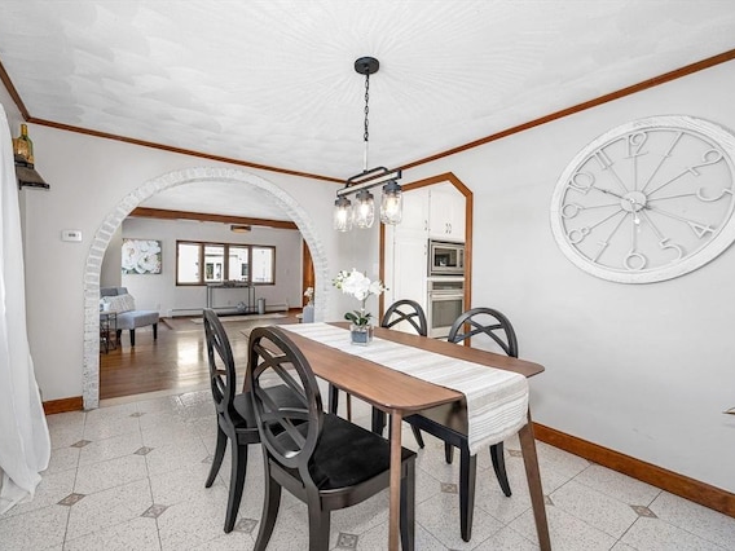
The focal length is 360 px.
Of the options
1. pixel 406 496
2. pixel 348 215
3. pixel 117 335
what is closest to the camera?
pixel 406 496

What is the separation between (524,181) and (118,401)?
3.96 meters

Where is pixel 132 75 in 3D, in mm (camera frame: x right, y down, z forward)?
(-1428, -1213, 2157)

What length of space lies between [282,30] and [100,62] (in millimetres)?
1148

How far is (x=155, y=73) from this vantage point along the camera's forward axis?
2126 millimetres

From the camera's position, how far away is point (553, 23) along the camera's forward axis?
1720mm

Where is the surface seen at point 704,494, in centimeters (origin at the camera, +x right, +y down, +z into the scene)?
(181, 118, 200)

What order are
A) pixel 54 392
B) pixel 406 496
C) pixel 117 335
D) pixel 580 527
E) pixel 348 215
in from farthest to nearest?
1. pixel 117 335
2. pixel 54 392
3. pixel 348 215
4. pixel 580 527
5. pixel 406 496

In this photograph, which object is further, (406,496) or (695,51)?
(695,51)

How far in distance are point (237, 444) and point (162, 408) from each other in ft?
6.11

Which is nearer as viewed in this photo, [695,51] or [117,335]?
[695,51]

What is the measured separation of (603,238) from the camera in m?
2.40

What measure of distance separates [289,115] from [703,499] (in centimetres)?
348

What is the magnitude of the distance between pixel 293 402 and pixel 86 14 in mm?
2119

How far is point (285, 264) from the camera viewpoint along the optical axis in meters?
10.2

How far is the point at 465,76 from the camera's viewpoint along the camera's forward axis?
7.14 ft

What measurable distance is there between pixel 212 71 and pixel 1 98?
1381 millimetres

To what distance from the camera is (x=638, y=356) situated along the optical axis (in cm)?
226

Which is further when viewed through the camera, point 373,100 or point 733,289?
point 373,100

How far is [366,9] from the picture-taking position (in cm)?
161

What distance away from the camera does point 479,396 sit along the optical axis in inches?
53.8

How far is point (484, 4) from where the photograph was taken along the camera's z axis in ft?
5.21

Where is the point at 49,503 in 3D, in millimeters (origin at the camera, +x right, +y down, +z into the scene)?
(-1629, 1171, 1808)
